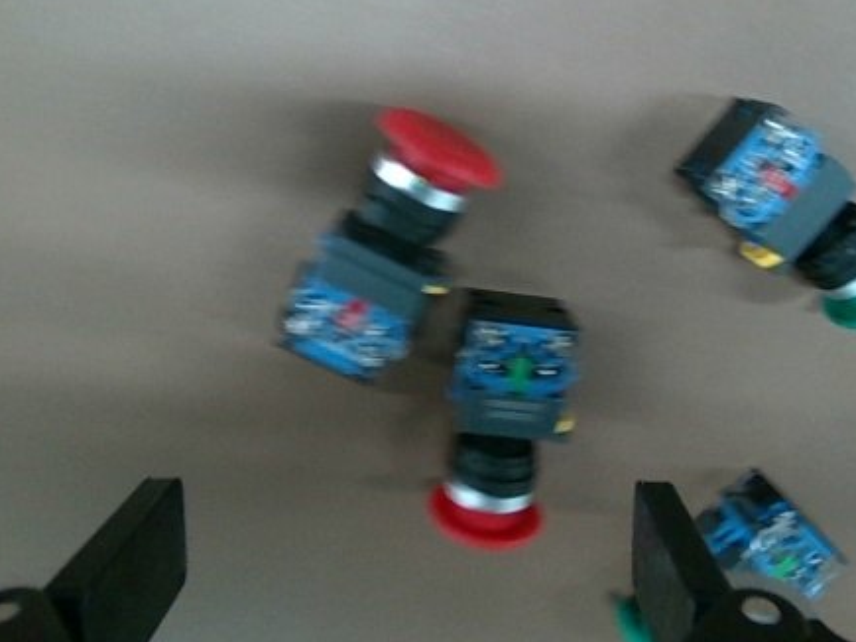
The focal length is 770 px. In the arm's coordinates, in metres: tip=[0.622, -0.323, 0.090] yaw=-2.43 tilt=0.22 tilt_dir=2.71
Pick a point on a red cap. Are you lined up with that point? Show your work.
Red cap: pixel (428, 146)
Going straight down, the gripper lands at: (403, 349)
Error right in the image: about 0.009 m
Error up in the image: about 0.062 m
Image right, in the arm's axes = (cos(yaw), sin(yaw)) = (cos(-2.43), sin(-2.43)) = (-0.757, -0.653)
Image up, in the arm's axes = (-sin(yaw), cos(yaw)) = (0.653, -0.757)
Move = error right * image right + error up * image up = 0.009 * (-0.757, -0.653) + 0.062 * (0.653, -0.757) = (0.034, -0.053) m
Goal = tip + move = (0.622, -0.323) + (0.034, -0.053) = (0.656, -0.376) m
Distance to move = sqrt(0.034^2 + (-0.053)^2) = 0.063 m
Lined up (within 0.02 m)? 0.063 >= 0.02, so no
